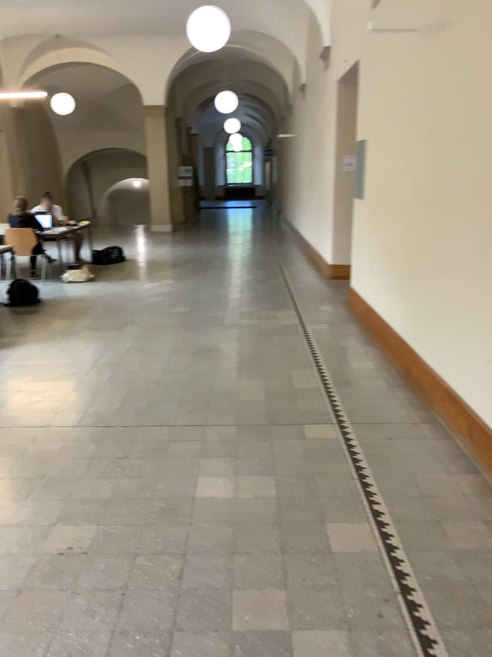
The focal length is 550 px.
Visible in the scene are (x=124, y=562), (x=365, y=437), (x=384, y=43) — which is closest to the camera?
(x=124, y=562)

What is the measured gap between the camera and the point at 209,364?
449 centimetres

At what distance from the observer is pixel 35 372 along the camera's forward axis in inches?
172

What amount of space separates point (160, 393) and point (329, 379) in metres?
1.26

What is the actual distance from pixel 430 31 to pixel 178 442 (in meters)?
3.00

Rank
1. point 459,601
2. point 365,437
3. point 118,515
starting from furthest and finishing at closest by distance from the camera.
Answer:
1. point 365,437
2. point 118,515
3. point 459,601

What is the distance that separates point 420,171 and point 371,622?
2818 mm

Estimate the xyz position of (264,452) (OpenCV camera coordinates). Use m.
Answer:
(0.10, 0.69, 3.11)

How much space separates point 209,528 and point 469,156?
228cm

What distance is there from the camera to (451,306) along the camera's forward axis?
10.6ft

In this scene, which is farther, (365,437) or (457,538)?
(365,437)

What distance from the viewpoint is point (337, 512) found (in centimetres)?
255

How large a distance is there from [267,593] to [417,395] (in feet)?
6.97

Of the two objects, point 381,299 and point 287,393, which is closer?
point 287,393

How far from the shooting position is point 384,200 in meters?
4.69

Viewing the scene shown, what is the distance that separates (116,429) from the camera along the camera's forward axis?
11.1 ft

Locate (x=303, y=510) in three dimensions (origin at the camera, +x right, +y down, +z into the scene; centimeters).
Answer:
(27, 84, 257)

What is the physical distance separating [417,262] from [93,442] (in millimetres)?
2423

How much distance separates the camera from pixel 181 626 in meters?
1.92

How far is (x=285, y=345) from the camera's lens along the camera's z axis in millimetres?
4929

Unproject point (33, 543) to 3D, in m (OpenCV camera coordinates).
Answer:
(-0.90, 0.91, 2.35)

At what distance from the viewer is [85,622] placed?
194 cm

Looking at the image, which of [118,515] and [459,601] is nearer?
[459,601]
